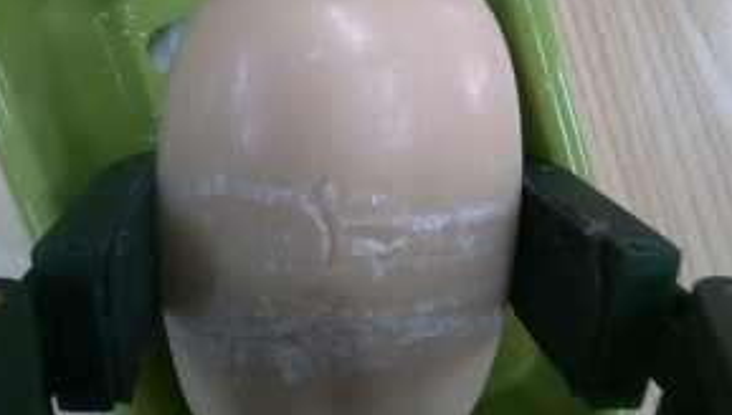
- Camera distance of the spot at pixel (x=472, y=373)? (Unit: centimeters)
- 8.7 cm
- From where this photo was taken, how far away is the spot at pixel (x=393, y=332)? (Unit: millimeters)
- 78 mm
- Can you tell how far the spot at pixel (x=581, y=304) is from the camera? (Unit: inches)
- 3.0 in
